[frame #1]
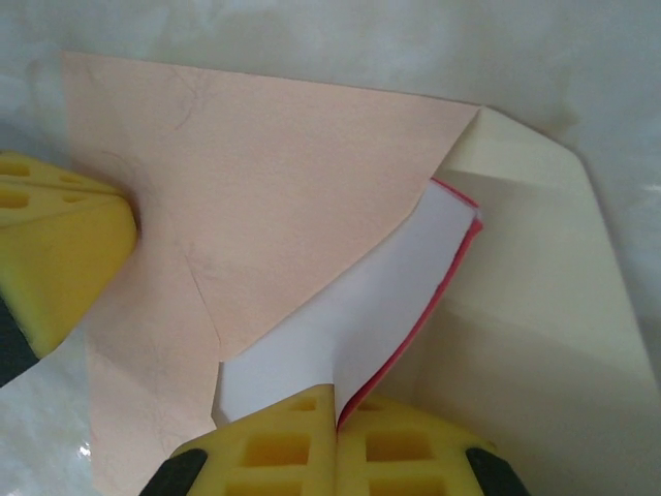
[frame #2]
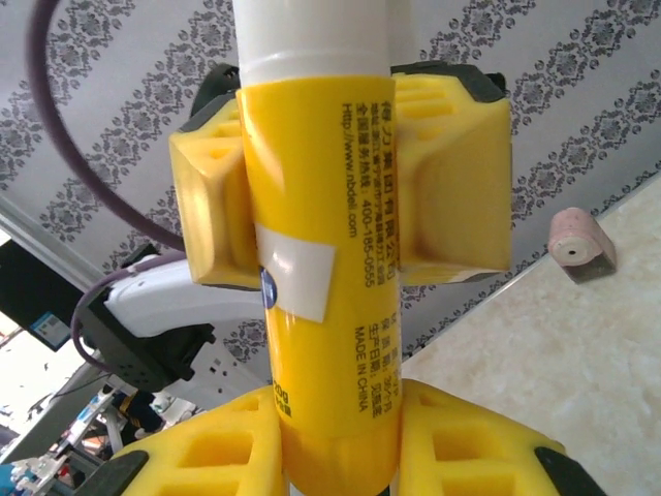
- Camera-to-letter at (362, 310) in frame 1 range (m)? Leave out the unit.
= 0.091
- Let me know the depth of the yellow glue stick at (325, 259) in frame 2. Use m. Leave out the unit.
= 0.063
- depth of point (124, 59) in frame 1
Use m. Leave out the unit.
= 0.102
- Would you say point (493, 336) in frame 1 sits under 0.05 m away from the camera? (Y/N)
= N
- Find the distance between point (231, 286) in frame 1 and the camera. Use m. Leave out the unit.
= 0.106
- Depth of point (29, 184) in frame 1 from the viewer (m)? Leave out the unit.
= 0.097
